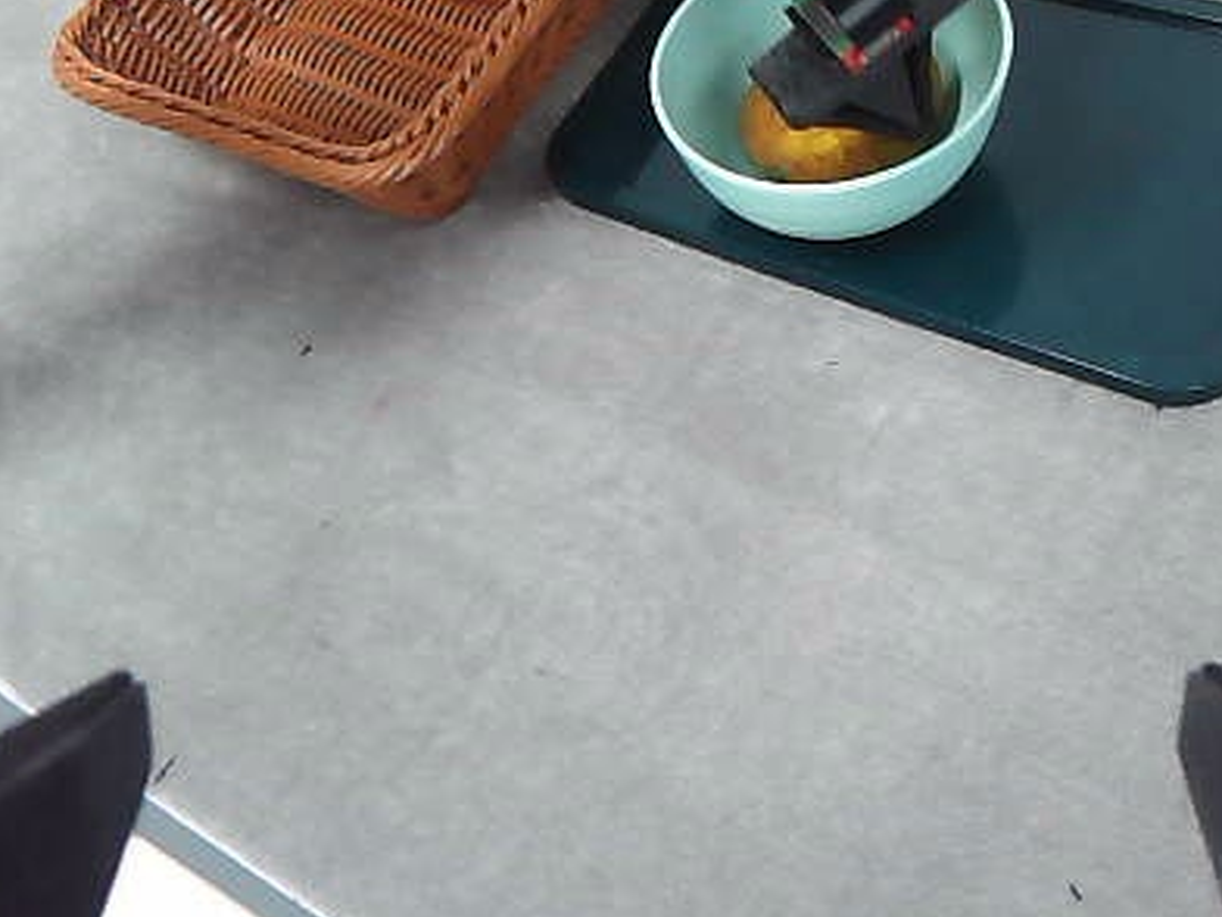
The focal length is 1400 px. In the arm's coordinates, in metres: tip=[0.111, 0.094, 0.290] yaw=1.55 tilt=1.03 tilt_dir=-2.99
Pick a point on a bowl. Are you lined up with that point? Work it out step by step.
Bowl: at (734, 20)
Going straight down, the gripper lands: below the picture
Offset right in the picture ≈ -0.035 m
Offset up in the picture ≈ 0.348 m
Picture right, in the arm's axes = (cos(yaw), sin(yaw)) = (cos(1.55), sin(1.55)) = (0.021, 1.000)
Picture up, in the arm's axes = (-sin(yaw), cos(yaw)) = (-1.000, 0.021)
Move = offset right × picture right + offset up × picture up = -0.035 × (0.021, 1.000) + 0.348 × (-1.000, 0.021) = (-0.349, -0.028) m
Goal = tip + move = (0.111, 0.094) + (-0.349, -0.028) = (-0.238, 0.066) m
Length of the move = √((-0.349)² + (-0.028)²) = 0.350 m
Lined up (within 0.02 m)? 0.350 ≥ 0.02, so no
